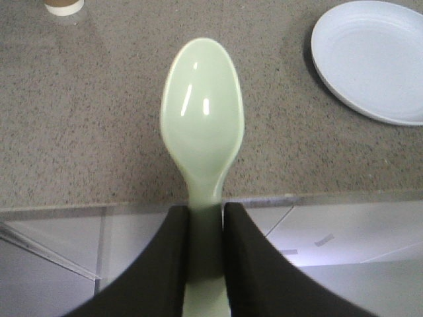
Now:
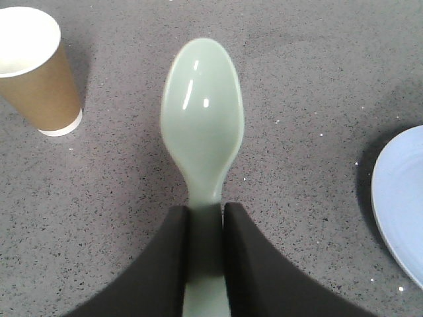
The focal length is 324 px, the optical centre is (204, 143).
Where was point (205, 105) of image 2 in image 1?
moved
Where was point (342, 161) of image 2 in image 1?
[293, 33]
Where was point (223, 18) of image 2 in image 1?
out of view
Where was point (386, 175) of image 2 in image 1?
[324, 35]
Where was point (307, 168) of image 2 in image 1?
[265, 37]
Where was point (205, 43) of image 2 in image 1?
moved
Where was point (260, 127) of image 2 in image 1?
[228, 11]
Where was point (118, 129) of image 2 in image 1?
[113, 12]
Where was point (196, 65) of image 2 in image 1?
moved
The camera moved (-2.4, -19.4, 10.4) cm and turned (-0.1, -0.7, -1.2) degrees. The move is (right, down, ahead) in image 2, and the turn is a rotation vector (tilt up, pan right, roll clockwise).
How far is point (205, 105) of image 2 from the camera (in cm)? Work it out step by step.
Match in image 1: it moved, so can't triangulate
Estimated depth: about 14.3 cm
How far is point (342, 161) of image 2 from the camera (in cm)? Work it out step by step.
Match in image 1: (293, 33)
Lens distortion: small
With the camera's turn undone = (293, 33) rotated by (0.1, 0.7, 1.2) degrees = (300, 34)
Parallax in y = 34 - 161 = -127 px
Pixels from centre = 34 - 143 = -109 px
Depth = (focal length * move down - pixels from centre * move ahead) / parallax = (324 * (-19.4) - (-109) * 10.4) / (-127) = (-6285.6 - (-1133.6)) / (-127) = -5152 / (-127) = 40.6 cm
